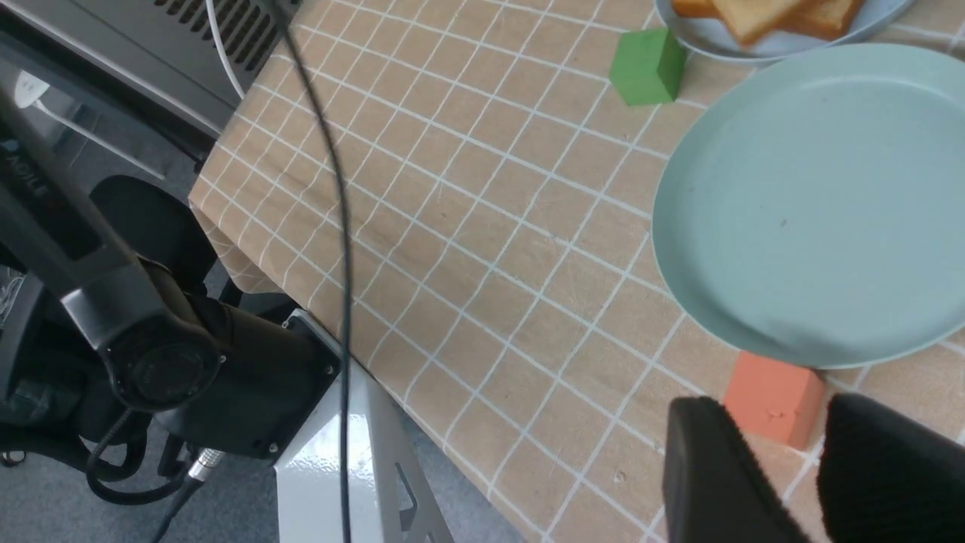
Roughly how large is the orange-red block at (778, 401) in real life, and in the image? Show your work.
Physical size ≈ 4.4 cm
Endpoints: (728, 384), (817, 414)
Apparent size = sqrt((817 - 728)^2 + (414 - 384)^2) = 94 px
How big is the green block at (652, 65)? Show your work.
Physical size ≈ 4.9 cm
Endpoints: (610, 70), (683, 63)
Apparent size = sqrt((683 - 610)^2 + (70 - 63)^2) = 73 px
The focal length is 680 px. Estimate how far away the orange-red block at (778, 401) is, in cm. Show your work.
Depth = focal length * physical size / apparent size = 680 * 4.4 / 94 = 31.8 cm
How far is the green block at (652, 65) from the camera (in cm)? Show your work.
Depth = focal length * physical size / apparent size = 680 * 4.9 / 73 = 45.6 cm
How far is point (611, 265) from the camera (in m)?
0.438
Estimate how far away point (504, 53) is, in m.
0.563
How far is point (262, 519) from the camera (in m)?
1.507
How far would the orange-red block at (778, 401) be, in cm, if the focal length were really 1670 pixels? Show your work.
Depth = focal length * physical size / apparent size = 1670 * 4.4 / 94 = 78.2 cm
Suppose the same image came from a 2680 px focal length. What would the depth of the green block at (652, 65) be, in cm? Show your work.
Depth = focal length * physical size / apparent size = 2680 * 4.9 / 73 = 179.9 cm
